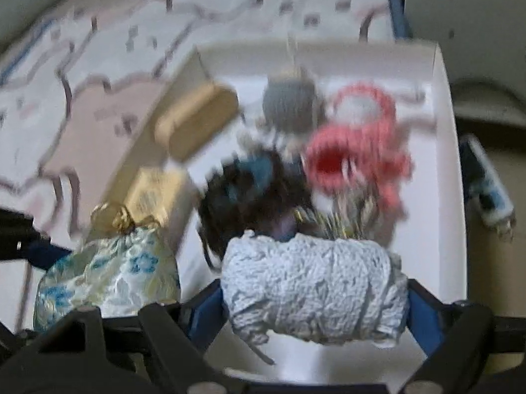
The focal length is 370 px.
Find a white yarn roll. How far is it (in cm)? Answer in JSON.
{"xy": [306, 288], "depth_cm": 11.5}
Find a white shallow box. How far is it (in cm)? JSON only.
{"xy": [427, 240], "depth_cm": 26.9}
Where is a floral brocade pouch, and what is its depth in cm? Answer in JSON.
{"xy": [124, 272], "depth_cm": 15.7}
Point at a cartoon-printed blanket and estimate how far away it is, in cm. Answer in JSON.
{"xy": [41, 147], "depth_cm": 38.7}
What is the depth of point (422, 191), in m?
0.29
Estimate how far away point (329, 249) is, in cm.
12.3
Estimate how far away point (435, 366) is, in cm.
6.2
